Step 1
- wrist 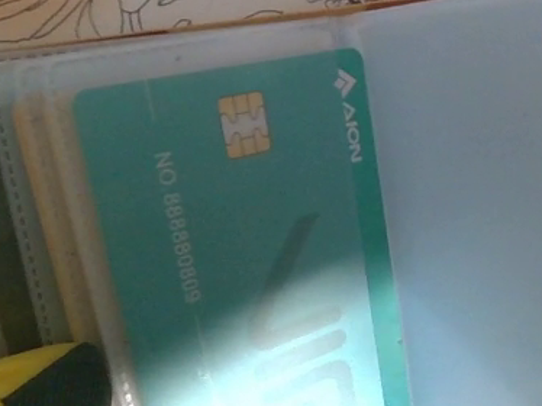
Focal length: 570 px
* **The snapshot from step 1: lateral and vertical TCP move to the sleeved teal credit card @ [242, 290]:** 2 centimetres to the left and 1 centimetre up
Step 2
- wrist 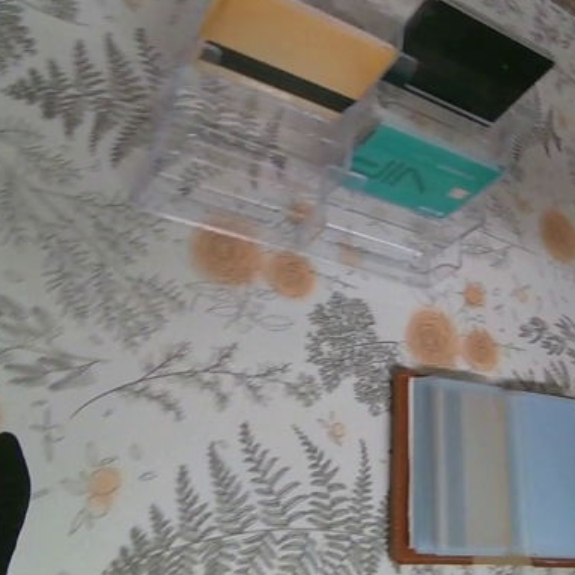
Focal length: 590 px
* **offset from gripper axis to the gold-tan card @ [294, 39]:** 0 centimetres to the left and 4 centimetres up
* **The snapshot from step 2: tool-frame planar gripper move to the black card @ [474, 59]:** 9 centimetres to the right and 2 centimetres up
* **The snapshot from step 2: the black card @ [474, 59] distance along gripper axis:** 26 centimetres
